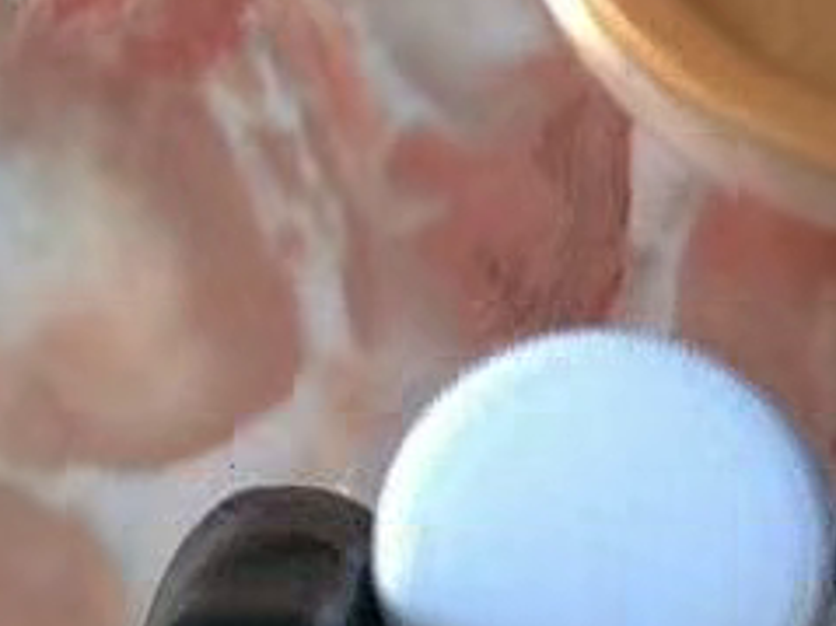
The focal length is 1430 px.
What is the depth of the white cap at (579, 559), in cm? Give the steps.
Actual size ≈ 3.0 cm
Edges: (376, 559), (827, 559)
Size in the image = 827 - 376 = 451 px
Depth = focal length × actual size / size in the image = 1430 × 3.0 / 451 = 9.5 cm
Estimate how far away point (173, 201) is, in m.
0.236
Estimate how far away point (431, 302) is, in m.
0.231
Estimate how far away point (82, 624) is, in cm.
22.1
